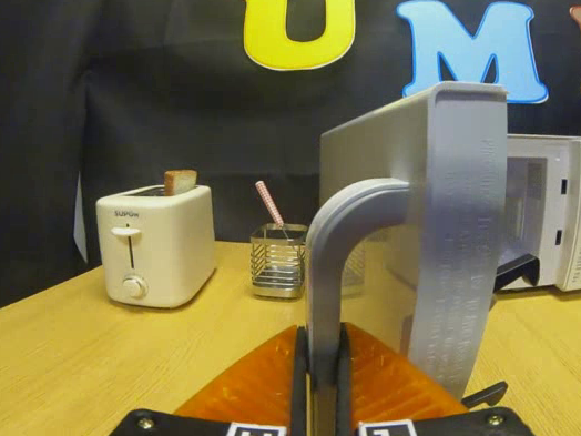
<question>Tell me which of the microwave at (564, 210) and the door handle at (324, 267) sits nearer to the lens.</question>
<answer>the door handle</answer>
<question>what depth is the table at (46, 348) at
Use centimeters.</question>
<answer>Approximately 33.0 centimeters.</answer>
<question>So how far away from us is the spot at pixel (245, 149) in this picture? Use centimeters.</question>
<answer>I'd estimate 80.6 centimeters.</answer>
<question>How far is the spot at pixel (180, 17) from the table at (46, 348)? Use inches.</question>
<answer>roughly 34.9 inches</answer>
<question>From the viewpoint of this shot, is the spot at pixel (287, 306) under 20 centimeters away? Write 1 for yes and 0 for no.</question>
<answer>0</answer>
